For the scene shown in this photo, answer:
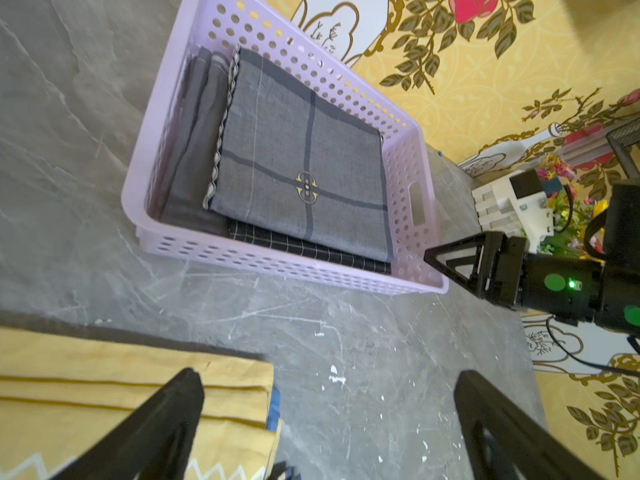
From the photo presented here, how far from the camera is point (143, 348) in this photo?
0.645 feet

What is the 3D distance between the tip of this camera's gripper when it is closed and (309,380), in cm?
20.2

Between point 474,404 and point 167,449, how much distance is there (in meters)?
0.10

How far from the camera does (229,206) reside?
0.768 ft

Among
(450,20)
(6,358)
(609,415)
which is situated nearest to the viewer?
(6,358)

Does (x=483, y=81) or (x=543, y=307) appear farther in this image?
(x=483, y=81)

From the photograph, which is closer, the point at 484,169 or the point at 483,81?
the point at 483,81

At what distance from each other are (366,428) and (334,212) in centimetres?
23.0

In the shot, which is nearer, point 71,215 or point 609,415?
point 71,215

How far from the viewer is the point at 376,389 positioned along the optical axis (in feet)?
1.08

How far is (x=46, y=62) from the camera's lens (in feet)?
0.71

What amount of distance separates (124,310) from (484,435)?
0.767 ft

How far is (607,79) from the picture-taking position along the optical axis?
508 mm

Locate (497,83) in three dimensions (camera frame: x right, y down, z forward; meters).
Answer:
(0.350, -0.289, 0.515)

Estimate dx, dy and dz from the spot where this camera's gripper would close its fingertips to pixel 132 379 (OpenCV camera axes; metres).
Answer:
(-0.131, 0.041, 0.093)

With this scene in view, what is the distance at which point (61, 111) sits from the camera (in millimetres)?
215

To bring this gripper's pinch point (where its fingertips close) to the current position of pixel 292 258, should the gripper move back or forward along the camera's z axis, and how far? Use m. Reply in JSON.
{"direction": "forward", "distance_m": 0.117}

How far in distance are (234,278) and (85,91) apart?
0.20 m

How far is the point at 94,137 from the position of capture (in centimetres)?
22.4

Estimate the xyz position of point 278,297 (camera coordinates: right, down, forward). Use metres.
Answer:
(-0.043, 0.056, 0.285)

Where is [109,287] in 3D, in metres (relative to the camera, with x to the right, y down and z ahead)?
(-0.158, 0.033, 0.205)

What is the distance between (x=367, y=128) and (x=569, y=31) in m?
0.39

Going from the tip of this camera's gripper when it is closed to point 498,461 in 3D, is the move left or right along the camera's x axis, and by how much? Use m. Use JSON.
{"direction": "right", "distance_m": 0.050}

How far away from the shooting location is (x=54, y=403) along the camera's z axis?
0.544ft

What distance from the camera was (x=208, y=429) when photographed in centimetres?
20.1

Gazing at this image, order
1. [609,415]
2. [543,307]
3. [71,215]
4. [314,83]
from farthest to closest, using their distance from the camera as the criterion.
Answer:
[609,415] > [314,83] > [543,307] > [71,215]

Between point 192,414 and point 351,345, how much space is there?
0.25m
